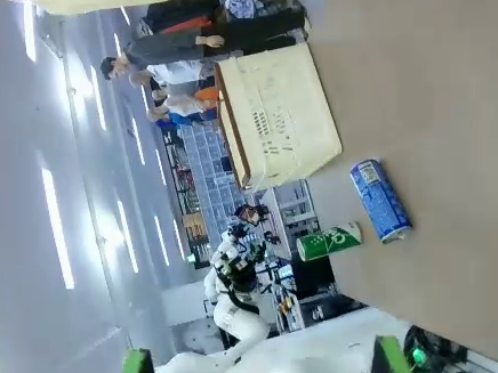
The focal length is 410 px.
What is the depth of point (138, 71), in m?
3.696
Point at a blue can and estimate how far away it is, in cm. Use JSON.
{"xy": [380, 200], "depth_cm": 58.2}
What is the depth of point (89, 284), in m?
3.771
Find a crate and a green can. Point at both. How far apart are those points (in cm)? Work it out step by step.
Crate: pixel (279, 128), depth ≈ 78.1 cm
Green can: pixel (344, 236), depth ≈ 81.4 cm
Offset in the image plane ≈ 25.0 cm
Depth offset = 81.4 - 78.1 = 3.3 cm
Straight-line distance = sqrt(offset in the image plane^2 + depth offset^2) = sqrt(25.0^2 + 3.3^2) = 25.2 cm
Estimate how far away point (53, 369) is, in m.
2.688
